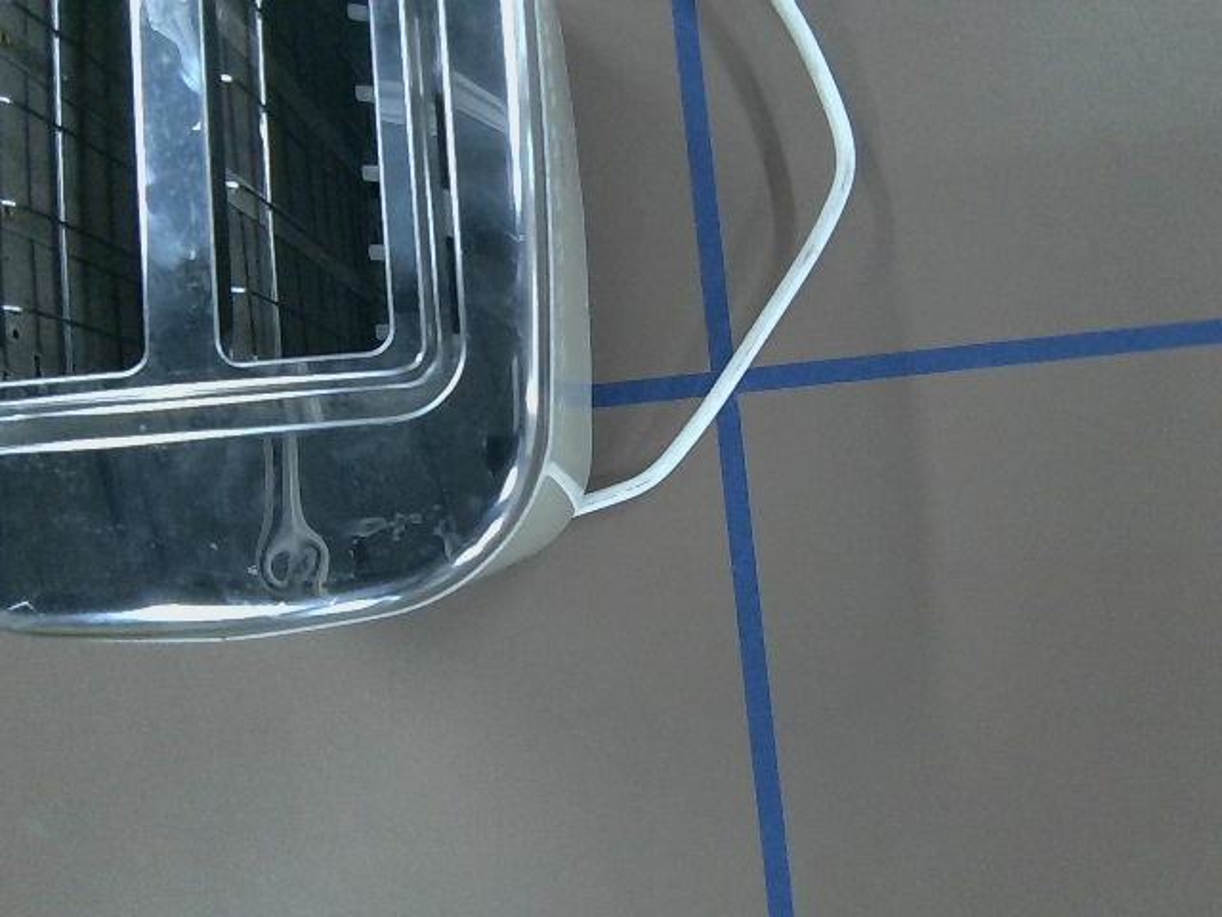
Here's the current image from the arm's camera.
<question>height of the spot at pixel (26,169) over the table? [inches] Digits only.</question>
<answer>6.1</answer>
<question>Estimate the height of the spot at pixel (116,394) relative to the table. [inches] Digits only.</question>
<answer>7.0</answer>
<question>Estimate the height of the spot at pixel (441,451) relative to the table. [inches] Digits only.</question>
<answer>7.1</answer>
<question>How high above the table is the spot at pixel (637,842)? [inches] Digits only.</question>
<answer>0.0</answer>
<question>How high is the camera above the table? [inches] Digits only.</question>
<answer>14.2</answer>
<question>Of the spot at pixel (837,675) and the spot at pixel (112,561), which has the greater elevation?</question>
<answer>spot at pixel (112,561)</answer>
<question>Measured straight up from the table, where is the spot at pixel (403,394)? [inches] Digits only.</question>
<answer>7.0</answer>
